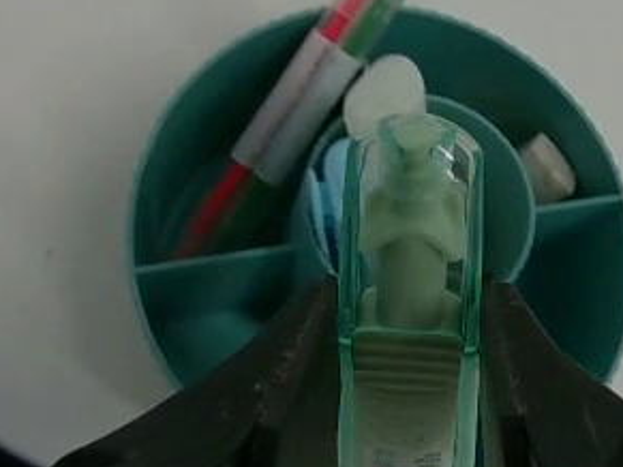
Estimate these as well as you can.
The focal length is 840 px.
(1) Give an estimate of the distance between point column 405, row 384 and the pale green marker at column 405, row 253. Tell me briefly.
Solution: I'd say 2.3 cm.
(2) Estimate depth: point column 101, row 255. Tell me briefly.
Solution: 32.0 cm or so.
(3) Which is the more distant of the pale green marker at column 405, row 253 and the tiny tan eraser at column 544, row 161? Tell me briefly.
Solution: It's the tiny tan eraser.
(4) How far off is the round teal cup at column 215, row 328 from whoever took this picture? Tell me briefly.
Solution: Approximately 26.3 cm.
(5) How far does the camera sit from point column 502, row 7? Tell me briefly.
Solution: That's 38.0 cm.
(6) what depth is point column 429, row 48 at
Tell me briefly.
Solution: 27.1 cm.
